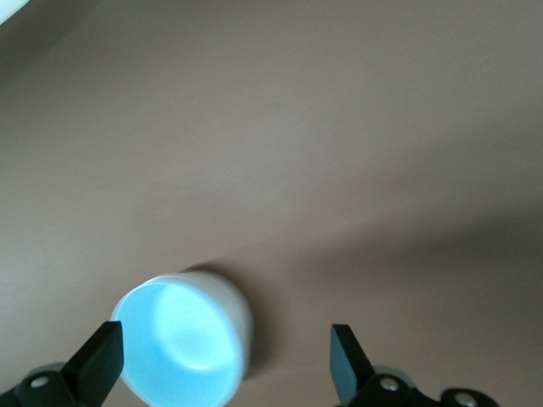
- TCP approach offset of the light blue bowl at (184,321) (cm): 16
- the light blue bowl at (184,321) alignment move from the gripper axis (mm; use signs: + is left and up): [51, -70]
